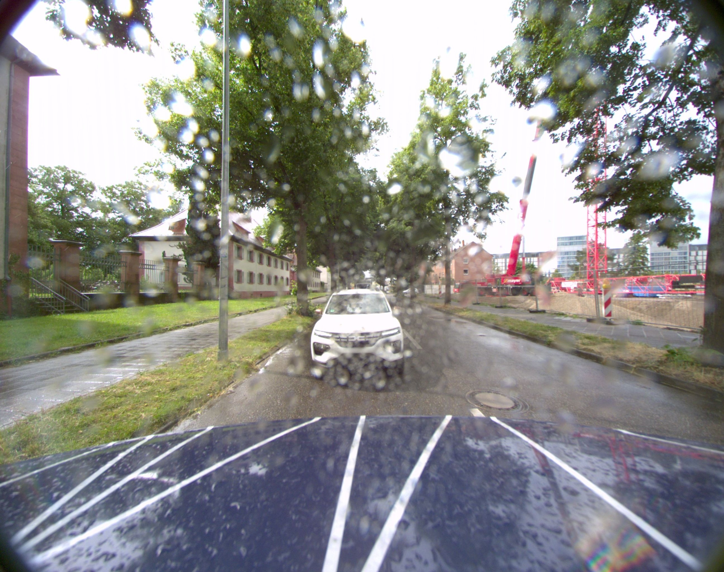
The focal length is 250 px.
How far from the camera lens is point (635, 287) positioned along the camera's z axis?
3727 centimetres

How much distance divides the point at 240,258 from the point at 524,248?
45.8 meters

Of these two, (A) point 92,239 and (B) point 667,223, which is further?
(A) point 92,239

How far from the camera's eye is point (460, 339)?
813 centimetres

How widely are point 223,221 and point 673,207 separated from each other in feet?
31.6

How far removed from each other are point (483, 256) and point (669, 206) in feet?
204

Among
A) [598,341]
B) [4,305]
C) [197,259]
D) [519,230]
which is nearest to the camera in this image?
[598,341]

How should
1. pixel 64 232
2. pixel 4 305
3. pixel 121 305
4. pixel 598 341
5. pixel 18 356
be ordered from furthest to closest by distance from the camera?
pixel 64 232 → pixel 121 305 → pixel 4 305 → pixel 598 341 → pixel 18 356

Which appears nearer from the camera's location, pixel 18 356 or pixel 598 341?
pixel 18 356

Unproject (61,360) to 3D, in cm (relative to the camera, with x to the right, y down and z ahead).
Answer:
(-628, 149, 528)

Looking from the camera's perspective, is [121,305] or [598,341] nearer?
[598,341]

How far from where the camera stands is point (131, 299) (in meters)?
16.4

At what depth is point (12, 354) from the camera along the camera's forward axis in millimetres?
5304

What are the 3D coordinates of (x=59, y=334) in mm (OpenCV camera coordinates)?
(-8604, 1295, 7209)

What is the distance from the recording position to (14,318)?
11.0 metres

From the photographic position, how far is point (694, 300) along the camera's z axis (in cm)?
2749

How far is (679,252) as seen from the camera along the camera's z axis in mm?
5752

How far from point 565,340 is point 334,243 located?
18394mm

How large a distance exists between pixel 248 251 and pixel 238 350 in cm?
2959

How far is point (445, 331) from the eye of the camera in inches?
369

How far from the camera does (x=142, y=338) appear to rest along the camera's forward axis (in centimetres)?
724

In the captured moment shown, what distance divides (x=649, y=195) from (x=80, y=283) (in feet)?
75.3

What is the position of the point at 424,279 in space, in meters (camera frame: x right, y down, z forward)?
(16.25, -2.57, 67.83)
